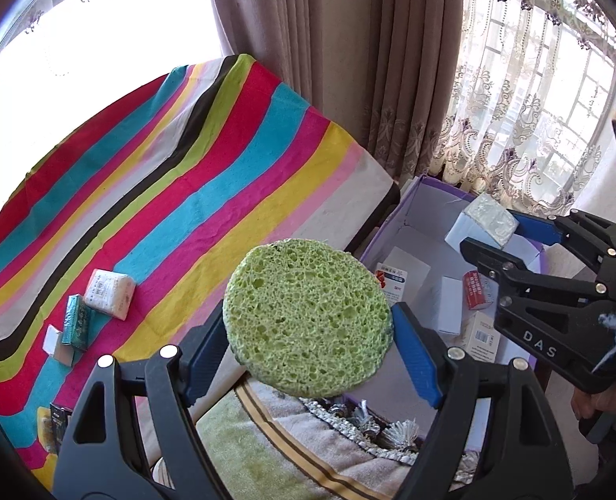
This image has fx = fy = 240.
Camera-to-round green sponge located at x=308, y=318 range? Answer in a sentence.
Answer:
The depth is 3.9 inches.
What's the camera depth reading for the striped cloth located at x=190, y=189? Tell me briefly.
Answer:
Close to 13.2 inches.
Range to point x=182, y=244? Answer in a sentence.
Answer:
The depth is 11.0 inches.
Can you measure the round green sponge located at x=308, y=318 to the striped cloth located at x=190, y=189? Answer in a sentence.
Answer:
That's roughly 12.6 inches.
